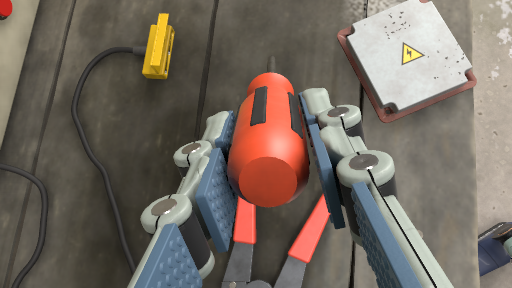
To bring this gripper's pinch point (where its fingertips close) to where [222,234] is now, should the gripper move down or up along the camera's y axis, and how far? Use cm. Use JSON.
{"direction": "down", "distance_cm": 3.1}

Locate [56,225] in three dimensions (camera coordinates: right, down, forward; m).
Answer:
(-0.231, 0.094, 0.447)

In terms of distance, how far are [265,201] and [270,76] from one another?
0.096 m

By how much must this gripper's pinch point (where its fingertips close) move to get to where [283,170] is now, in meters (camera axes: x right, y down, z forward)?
(0.002, 0.010, -0.041)

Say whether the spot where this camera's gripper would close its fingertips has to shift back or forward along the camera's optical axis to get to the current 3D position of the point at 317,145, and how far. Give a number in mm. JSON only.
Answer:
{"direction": "back", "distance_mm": 41}

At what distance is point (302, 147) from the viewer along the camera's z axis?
0.450ft

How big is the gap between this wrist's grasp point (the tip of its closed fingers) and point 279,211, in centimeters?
26.4

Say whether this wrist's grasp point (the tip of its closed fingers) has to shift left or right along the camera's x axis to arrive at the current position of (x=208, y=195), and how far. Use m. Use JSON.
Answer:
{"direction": "left", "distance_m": 0.022}

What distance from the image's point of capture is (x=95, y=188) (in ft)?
1.485

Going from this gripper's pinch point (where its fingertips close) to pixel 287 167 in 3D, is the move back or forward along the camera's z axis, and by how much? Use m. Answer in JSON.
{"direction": "back", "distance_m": 0.041}

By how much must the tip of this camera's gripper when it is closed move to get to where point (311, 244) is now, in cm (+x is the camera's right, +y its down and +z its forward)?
(5.0, 10.4, 22.5)

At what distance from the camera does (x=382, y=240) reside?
82mm

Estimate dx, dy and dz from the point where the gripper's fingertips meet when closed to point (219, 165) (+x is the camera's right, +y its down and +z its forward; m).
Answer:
(-0.020, 0.009, -0.026)

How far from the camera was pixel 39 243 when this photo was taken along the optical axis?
0.437 meters

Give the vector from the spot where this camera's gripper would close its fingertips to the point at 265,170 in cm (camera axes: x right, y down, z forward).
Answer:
(-0.4, 1.0, -4.1)

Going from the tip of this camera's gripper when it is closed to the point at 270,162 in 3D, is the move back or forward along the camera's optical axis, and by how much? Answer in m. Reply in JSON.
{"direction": "back", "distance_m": 0.042}

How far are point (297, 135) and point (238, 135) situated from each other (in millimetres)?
22

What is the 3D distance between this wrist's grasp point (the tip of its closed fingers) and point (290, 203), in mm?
263

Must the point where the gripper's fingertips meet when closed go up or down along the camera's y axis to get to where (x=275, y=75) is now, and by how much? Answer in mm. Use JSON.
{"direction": "up", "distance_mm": 37}

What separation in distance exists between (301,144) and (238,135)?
24mm
